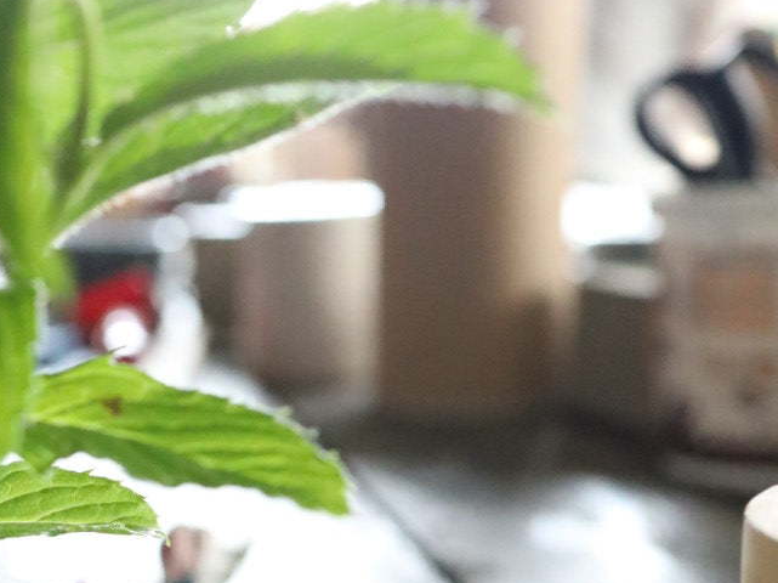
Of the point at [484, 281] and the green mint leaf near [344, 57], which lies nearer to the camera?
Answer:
green mint leaf near [344, 57]
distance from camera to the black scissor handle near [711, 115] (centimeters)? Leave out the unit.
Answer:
113
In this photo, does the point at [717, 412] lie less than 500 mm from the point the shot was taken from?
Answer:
no
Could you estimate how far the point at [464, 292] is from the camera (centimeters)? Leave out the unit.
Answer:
129
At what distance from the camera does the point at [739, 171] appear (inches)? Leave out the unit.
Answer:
44
